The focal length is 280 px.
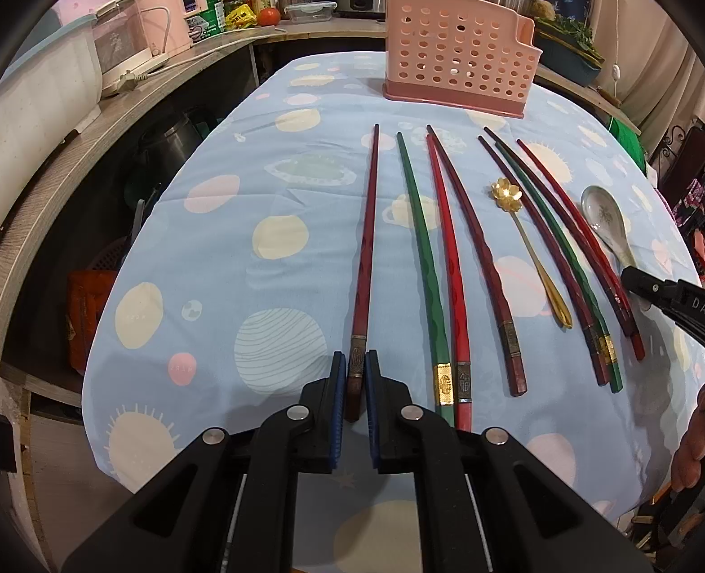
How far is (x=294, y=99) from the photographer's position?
26.9 cm

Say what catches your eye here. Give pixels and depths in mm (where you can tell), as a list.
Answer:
- pink perforated basket (457, 59)
- gold flower spoon (529, 245): 160 mm
- wooden counter (85, 144)

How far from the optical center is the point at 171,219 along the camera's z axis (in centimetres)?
17.7

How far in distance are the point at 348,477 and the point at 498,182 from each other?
21.1cm

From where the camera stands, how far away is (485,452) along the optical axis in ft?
0.184

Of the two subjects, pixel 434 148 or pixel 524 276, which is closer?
pixel 524 276

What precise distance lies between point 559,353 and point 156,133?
2.163 feet

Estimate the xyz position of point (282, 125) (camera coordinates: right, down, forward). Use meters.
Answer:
(-0.069, -0.158, 0.233)

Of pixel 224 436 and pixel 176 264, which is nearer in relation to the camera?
pixel 224 436

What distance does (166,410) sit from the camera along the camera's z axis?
112 millimetres

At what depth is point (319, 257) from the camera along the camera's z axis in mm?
156

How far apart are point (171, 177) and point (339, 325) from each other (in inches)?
20.46

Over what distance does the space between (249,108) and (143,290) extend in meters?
0.248

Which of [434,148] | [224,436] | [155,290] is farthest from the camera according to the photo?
[434,148]

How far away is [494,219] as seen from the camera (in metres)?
0.170

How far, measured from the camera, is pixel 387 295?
0.144 metres

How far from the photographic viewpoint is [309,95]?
273 mm

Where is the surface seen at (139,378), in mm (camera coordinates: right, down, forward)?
(-125, 54, 119)
